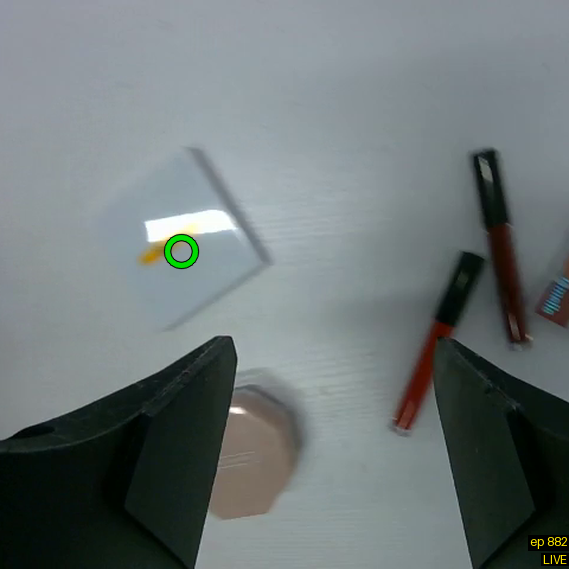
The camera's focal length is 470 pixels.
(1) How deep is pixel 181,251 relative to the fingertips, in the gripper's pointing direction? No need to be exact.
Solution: 4 in
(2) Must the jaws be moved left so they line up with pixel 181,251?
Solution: Yes
